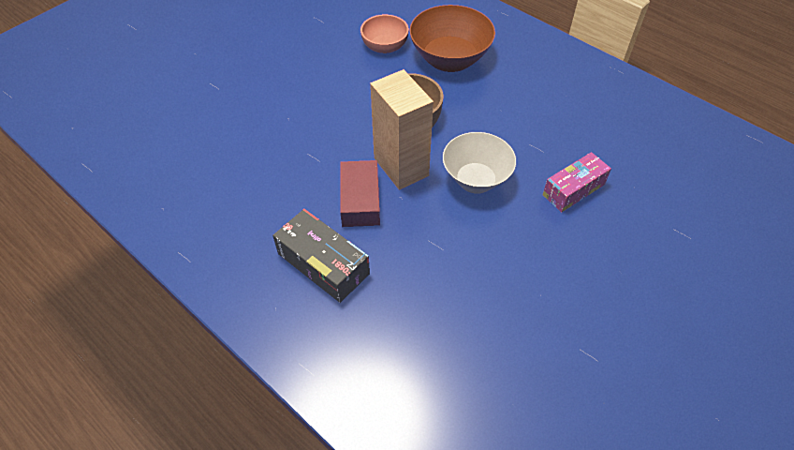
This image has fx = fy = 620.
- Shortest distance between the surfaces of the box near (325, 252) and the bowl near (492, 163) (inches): 6.7
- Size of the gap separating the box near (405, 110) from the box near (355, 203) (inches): 0.5
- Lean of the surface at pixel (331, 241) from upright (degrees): 90
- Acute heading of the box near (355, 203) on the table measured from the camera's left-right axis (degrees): 87
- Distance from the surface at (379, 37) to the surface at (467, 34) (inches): 6.2
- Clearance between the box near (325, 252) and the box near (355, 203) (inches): 1.2
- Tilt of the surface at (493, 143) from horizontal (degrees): 63
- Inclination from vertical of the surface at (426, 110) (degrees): 1
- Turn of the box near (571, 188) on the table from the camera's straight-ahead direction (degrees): 55
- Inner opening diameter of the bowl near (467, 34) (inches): 5.4
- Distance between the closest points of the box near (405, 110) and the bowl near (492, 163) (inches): 0.7
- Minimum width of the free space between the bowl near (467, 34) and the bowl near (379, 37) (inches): 0.5
